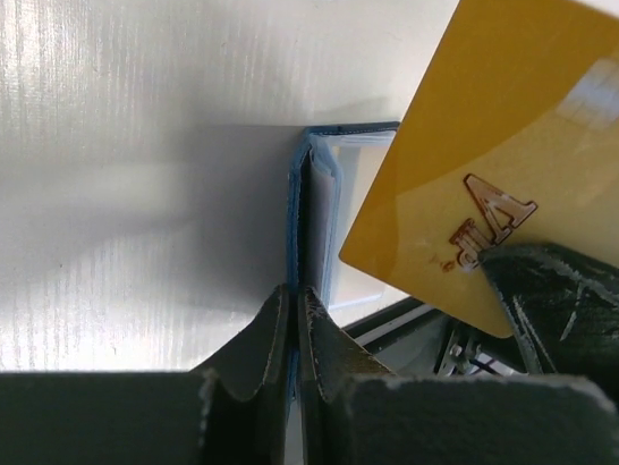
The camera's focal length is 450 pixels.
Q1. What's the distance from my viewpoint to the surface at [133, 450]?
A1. 28 millimetres

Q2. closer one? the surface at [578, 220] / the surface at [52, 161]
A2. The surface at [578, 220]

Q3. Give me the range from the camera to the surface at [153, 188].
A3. 160 millimetres

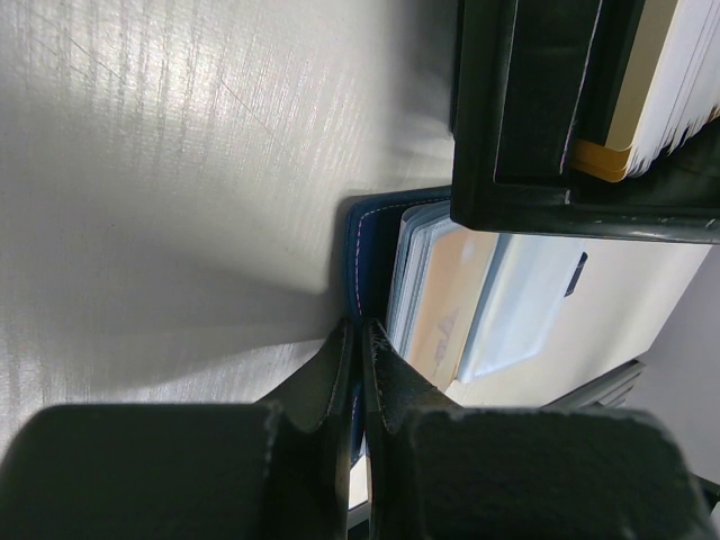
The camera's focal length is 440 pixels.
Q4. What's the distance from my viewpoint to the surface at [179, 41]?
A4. 79 millimetres

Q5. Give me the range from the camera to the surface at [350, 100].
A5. 109 millimetres

